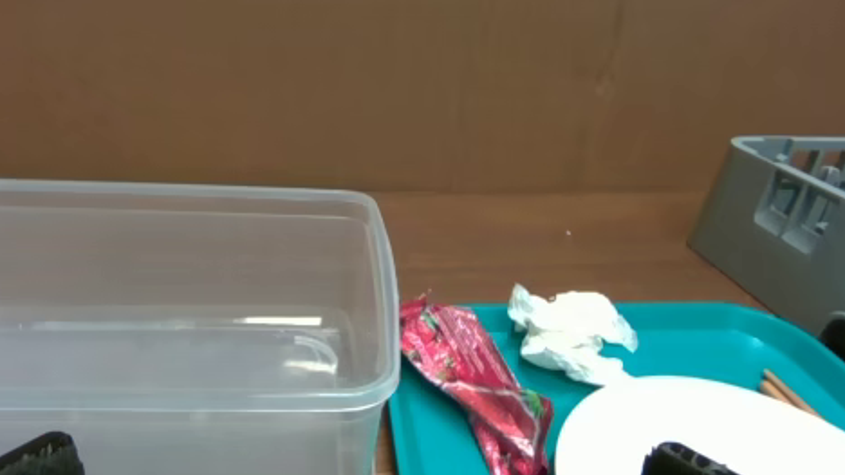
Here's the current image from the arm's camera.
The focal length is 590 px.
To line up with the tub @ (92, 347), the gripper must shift left.
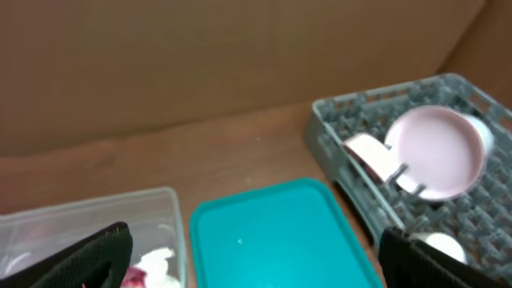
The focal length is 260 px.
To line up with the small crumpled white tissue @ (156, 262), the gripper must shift left.
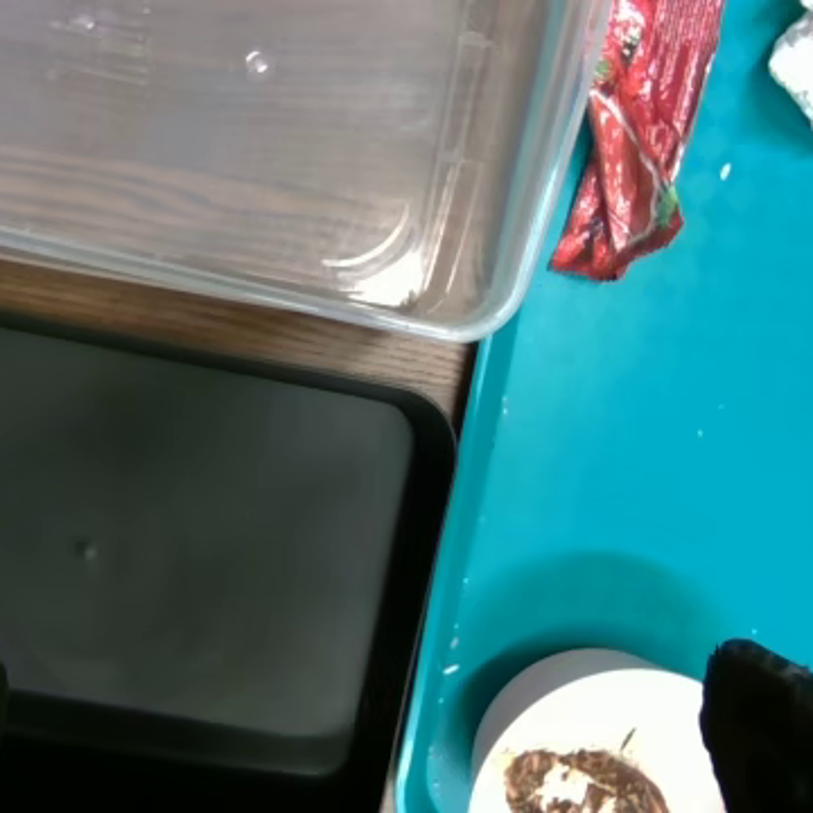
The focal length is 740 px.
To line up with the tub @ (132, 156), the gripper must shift left.
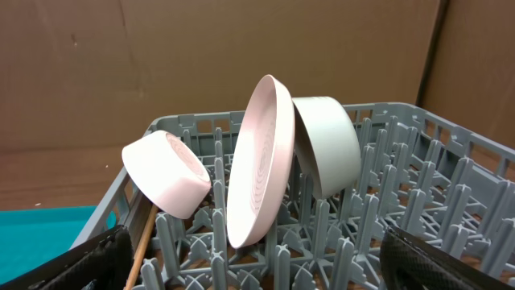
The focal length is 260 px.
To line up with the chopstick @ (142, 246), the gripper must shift left.
